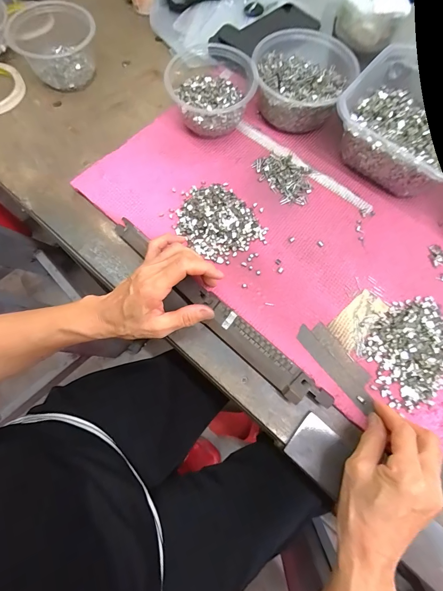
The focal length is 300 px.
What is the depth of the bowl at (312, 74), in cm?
42.9
